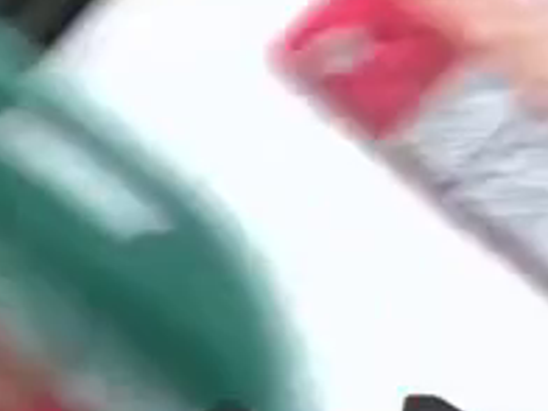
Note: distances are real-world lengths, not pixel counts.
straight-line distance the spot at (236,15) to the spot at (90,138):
15.7 cm
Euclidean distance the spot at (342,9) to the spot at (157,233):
13.7 cm
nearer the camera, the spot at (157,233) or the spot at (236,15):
the spot at (157,233)
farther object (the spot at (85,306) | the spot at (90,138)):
the spot at (85,306)
